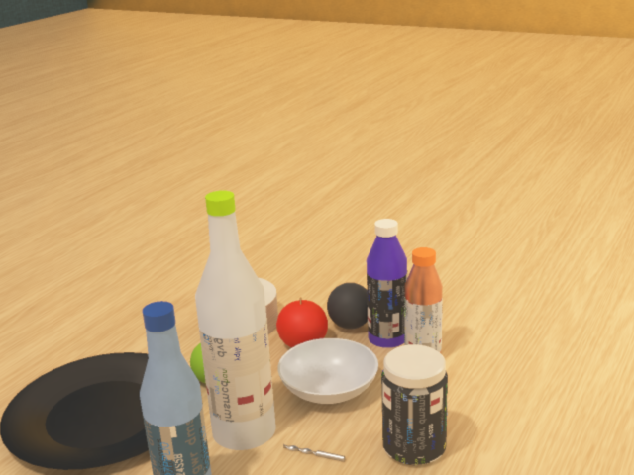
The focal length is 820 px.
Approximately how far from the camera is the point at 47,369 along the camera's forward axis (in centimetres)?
111.9

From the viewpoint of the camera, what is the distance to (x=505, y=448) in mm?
923

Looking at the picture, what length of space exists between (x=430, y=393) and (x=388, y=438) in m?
0.083

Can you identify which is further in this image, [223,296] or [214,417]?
[214,417]

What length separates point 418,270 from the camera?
3.395 feet

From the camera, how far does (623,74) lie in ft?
7.937

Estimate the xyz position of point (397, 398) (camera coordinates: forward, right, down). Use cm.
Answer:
(86.9, 8.6, 17.1)

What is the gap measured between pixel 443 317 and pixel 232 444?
397 millimetres

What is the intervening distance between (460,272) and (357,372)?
0.336m

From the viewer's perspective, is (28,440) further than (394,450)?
Yes

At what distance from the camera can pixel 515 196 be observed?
1.600 m

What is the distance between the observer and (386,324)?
1.110 metres

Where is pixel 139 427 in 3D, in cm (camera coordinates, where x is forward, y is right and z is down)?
(98.7, -21.4, 22.8)

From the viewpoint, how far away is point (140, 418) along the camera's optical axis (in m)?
1.003

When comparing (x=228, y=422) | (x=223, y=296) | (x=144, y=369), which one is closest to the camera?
(x=223, y=296)

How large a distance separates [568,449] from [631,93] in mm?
1570

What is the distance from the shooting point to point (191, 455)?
2.714 ft
